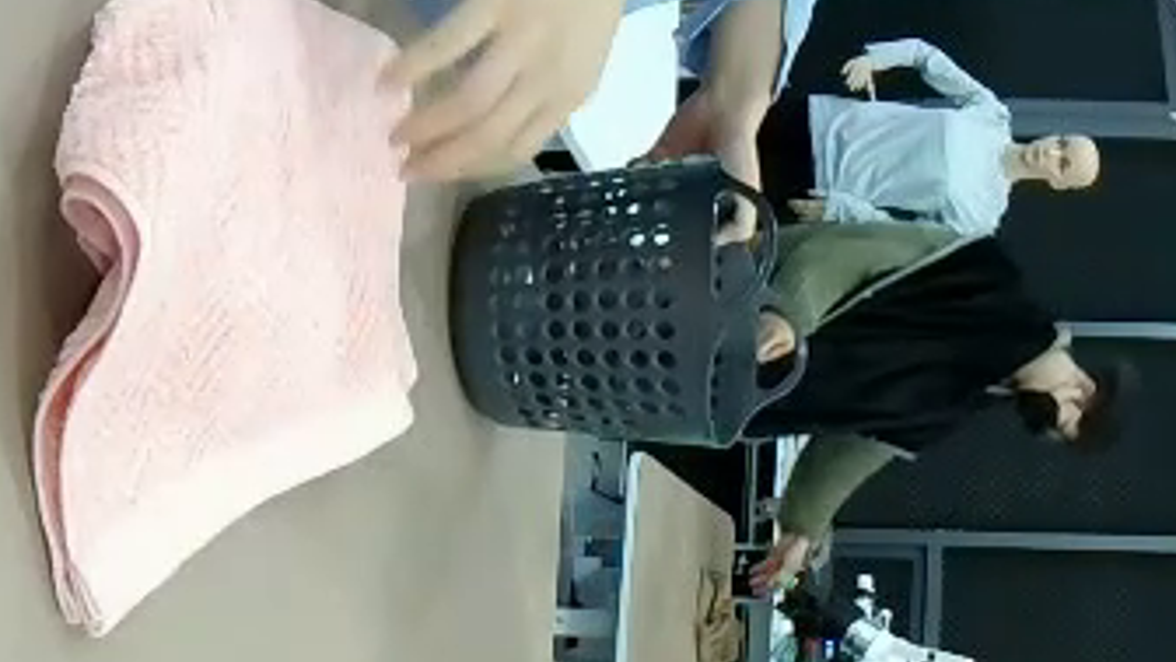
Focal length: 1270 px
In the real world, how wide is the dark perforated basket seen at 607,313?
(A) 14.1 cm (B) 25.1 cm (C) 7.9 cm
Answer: (B) 25.1 cm
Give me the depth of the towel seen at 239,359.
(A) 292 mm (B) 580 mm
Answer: (B) 580 mm
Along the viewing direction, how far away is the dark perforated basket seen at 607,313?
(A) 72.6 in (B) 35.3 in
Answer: (B) 35.3 in
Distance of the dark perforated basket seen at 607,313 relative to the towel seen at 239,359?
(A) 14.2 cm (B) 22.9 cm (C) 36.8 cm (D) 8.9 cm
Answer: (C) 36.8 cm
